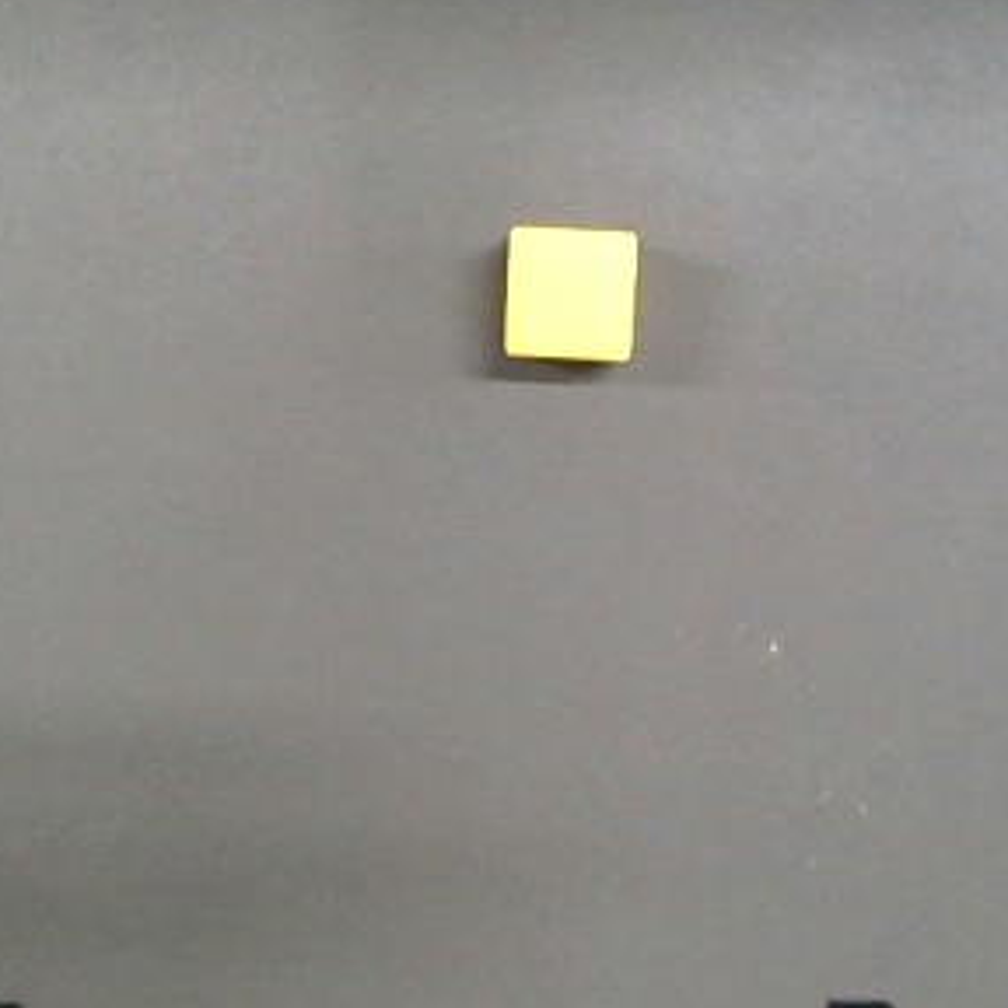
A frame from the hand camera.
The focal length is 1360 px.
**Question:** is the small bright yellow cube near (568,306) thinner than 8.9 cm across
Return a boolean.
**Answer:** true

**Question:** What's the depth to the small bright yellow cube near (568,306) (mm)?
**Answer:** I'd say 533 mm.

